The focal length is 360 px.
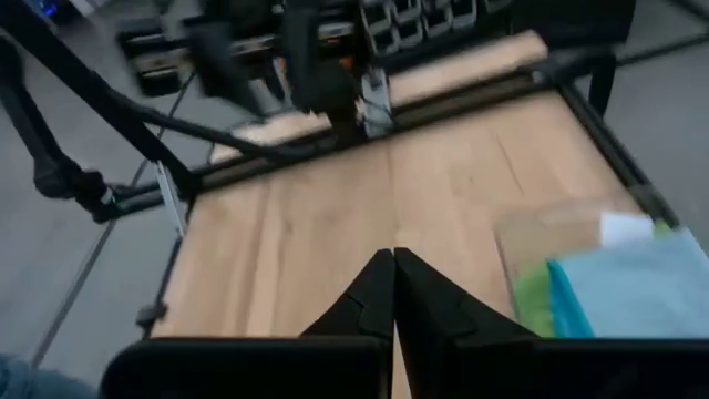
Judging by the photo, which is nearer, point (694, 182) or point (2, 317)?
point (694, 182)

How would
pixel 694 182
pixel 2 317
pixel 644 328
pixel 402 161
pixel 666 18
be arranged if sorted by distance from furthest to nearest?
1. pixel 2 317
2. pixel 666 18
3. pixel 694 182
4. pixel 402 161
5. pixel 644 328

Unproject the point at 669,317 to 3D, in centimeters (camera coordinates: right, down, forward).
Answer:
(24.2, 8.9, 27.3)

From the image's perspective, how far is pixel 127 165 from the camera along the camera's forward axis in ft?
9.235

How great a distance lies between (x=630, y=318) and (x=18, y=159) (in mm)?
5213

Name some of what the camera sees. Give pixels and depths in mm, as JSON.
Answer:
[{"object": "towels", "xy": [636, 289], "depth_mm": 289}]

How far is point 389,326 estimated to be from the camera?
62 mm

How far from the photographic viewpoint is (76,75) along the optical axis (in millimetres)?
553

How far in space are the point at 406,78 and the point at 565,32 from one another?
1.527 m

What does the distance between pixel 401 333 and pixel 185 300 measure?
1.968 ft

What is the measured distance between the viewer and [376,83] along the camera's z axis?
75.3cm

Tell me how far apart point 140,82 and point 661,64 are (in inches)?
85.88

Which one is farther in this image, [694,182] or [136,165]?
[136,165]

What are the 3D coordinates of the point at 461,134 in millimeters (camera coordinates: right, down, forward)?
(182, -115, 611)

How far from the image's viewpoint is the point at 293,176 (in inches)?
27.53

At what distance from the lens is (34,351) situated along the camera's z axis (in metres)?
1.900

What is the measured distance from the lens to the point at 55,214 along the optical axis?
278.2cm

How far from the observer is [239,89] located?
0.829ft
